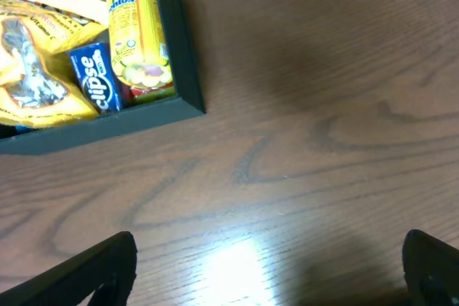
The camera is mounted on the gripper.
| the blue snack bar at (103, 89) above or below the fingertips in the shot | above |
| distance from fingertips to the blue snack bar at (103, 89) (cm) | 25.0 |
